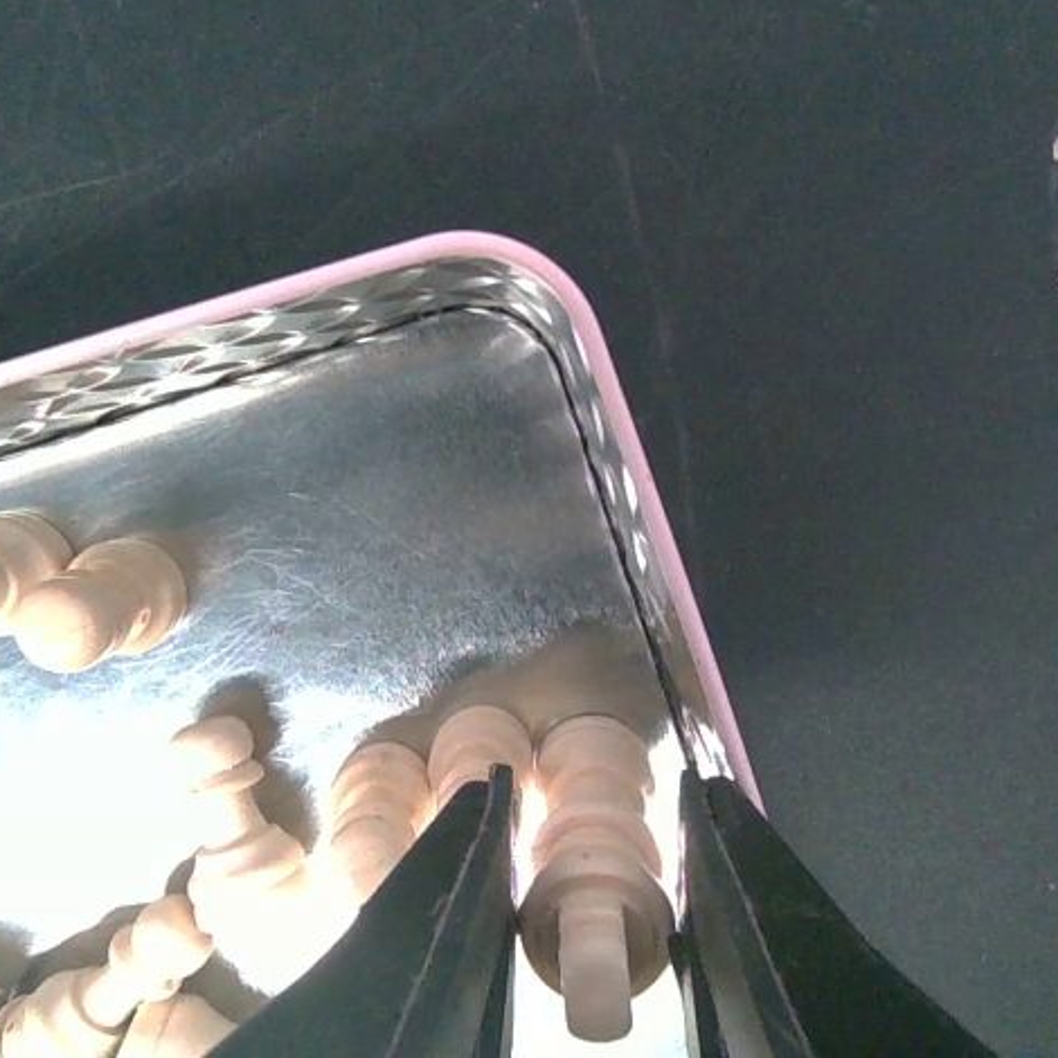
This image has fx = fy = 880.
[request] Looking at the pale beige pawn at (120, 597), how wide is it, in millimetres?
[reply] 23 millimetres
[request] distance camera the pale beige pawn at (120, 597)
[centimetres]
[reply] 11.1 centimetres
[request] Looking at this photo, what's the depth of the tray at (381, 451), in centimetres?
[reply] 13.1 centimetres
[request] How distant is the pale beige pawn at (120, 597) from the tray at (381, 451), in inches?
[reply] 1.6 inches
